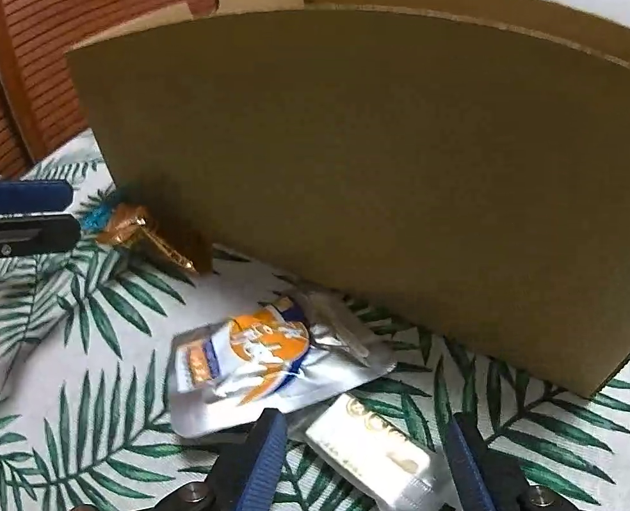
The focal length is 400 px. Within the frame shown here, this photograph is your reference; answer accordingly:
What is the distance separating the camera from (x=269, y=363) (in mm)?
135

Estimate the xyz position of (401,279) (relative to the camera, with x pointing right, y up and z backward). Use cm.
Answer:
(3.3, -0.9, -14.7)

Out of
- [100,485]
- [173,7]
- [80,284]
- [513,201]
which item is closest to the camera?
[513,201]

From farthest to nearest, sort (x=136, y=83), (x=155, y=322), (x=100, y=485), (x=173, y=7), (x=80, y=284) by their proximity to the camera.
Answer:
1. (x=173, y=7)
2. (x=80, y=284)
3. (x=155, y=322)
4. (x=136, y=83)
5. (x=100, y=485)

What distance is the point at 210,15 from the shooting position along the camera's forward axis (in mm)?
111

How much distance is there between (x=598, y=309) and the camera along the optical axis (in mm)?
98

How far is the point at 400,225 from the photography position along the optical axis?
12.8 cm

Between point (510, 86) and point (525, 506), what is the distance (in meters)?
0.09

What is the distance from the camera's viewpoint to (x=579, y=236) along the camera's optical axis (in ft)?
0.29

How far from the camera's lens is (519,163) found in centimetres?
8.9

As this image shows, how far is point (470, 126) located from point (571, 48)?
0.03 meters

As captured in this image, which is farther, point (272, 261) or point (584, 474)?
point (272, 261)

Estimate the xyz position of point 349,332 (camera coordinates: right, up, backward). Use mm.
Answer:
(13, -30, -154)

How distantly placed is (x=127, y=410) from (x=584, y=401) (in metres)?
0.19

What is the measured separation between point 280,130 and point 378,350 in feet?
0.29

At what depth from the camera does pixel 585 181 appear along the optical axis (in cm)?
7.9

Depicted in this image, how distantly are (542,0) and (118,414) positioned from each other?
0.36 metres

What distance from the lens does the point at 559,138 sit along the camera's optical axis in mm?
78

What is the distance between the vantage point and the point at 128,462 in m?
0.13

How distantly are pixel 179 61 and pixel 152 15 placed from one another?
0.470 ft

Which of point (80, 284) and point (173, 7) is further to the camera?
point (173, 7)

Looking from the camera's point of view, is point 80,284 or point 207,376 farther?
point 80,284

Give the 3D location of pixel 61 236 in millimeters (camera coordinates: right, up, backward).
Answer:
(-122, 14, -161)
